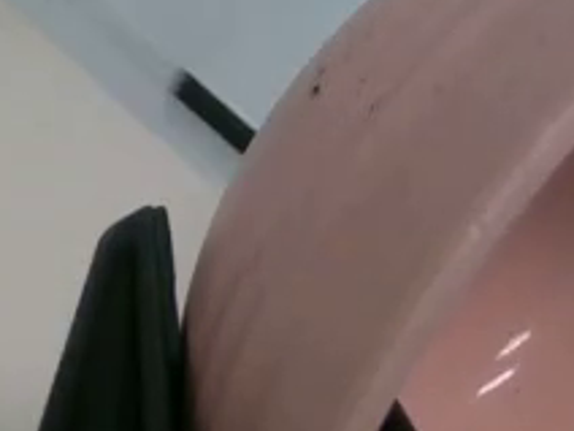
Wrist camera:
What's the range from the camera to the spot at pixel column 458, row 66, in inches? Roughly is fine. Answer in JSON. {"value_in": 3}
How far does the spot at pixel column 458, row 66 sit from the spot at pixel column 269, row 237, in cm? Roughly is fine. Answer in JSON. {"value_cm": 2}
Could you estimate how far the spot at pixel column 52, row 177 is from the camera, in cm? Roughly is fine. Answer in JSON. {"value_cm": 69}
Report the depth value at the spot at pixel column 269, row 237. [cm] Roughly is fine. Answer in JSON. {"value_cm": 8}
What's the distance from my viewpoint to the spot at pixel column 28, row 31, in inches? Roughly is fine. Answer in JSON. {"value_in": 34}
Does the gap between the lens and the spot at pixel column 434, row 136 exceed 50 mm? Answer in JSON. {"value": true}
